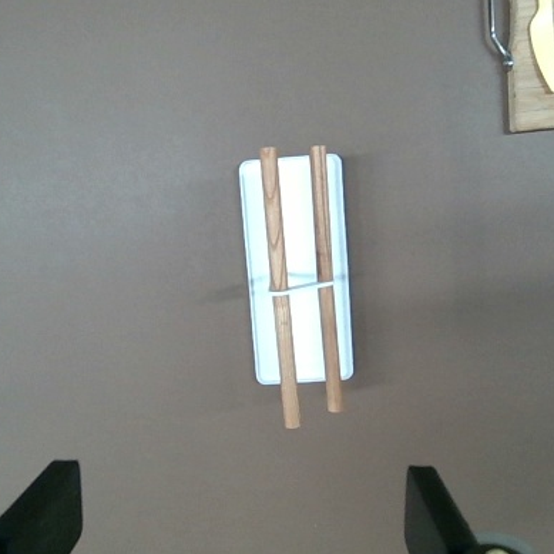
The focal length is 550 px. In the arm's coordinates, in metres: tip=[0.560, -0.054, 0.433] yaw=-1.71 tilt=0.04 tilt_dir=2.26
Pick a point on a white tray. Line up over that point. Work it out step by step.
White tray: at (292, 167)
Where the gripper would land: (276, 320)
Error right in the image ≈ 0.016 m
Error up in the image ≈ 0.139 m
Image right, in the arm's axes = (cos(yaw), sin(yaw)) = (cos(-1.71), sin(-1.71)) = (-0.139, -0.990)
Image up, in the arm's axes = (-sin(yaw), cos(yaw)) = (0.990, -0.139)
Move = error right × image right + error up × image up = 0.016 × (-0.139, -0.990) + 0.139 × (0.990, -0.139) = (0.135, -0.035) m
Goal = tip + move = (0.560, -0.054) + (0.135, -0.035) = (0.695, -0.089) m
Length of the move = √(0.135² + (-0.035)²) = 0.139 m
Lined up already (within 0.02 m)? 0.139 ≥ 0.02, so no
